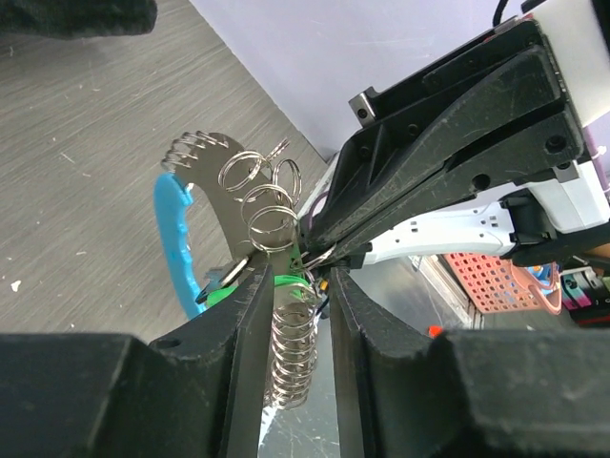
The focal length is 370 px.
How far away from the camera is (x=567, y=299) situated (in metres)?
4.225

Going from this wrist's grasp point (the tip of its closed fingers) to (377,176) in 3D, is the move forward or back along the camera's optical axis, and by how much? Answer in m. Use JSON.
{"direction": "forward", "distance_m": 0.028}

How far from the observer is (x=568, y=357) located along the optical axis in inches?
1.32

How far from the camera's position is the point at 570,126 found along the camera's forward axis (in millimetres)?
153

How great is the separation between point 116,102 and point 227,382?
1.732 feet

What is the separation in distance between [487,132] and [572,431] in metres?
0.152

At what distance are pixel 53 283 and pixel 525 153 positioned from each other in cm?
42.0

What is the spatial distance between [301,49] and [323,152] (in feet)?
0.666

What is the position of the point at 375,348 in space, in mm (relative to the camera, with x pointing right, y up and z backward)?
(13, -21, -67)

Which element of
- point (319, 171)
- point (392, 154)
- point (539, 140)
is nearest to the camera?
point (539, 140)

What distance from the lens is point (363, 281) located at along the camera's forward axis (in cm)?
70.5

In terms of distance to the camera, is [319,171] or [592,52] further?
[319,171]

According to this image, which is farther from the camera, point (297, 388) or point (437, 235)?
point (437, 235)

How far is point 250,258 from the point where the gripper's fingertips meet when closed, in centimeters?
2.9

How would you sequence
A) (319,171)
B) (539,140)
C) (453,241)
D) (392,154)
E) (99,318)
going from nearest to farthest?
(539,140) → (392,154) → (99,318) → (453,241) → (319,171)

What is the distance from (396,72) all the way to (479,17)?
14.9 centimetres

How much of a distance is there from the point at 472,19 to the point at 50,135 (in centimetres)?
60.2

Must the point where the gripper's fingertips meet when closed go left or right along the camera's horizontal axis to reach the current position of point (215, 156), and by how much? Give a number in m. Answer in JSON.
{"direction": "left", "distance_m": 0.036}

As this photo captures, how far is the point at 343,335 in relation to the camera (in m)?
0.090

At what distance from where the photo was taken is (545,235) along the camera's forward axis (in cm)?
46.6

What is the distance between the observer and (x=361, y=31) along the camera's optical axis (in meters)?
0.631

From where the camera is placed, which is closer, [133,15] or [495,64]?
[495,64]

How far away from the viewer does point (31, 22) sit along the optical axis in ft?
1.126

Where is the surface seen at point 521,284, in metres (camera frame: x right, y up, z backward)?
(0.498, -0.125, -0.852)

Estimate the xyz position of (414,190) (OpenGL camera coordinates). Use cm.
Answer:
(4.8, 1.8, -16.5)

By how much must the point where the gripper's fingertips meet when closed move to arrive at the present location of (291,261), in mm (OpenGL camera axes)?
(-4, 3, -16)

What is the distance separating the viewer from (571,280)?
4.151 m
